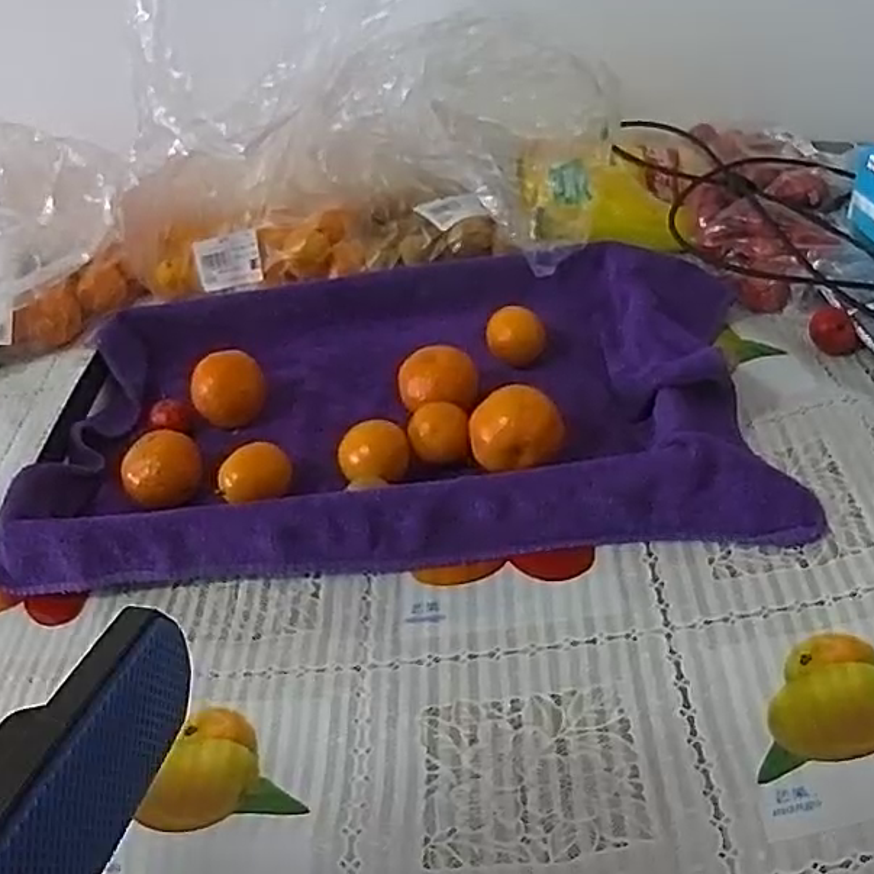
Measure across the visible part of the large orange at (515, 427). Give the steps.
Real size ≈ 4.3 cm
Edges: (470, 427), (564, 427)
Size in the image = 564 - 470 = 94 px
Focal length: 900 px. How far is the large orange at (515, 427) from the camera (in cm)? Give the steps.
Depth = focal length * real size / size in the image = 900 * 4.3 / 94 = 41.2 cm
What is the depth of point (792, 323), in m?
0.523
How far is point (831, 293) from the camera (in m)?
0.522
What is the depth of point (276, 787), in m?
0.294
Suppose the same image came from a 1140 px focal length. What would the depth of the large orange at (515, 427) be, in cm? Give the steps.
Depth = focal length * real size / size in the image = 1140 * 4.3 / 94 = 52.1 cm
